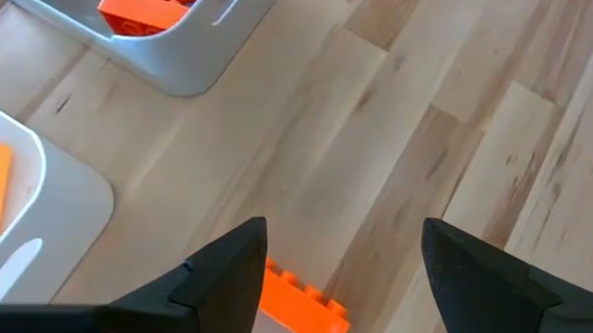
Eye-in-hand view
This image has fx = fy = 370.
[INFO] depth of pixel (589, 192): 23.5 centimeters
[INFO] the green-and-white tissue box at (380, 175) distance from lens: green-and-white tissue box not found
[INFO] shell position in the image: shell not found
[INFO] pixel (11, 54) observed depth: 26.1 centimeters
[INFO] orange block pixel: (303, 309)
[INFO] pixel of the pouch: no pouch visible
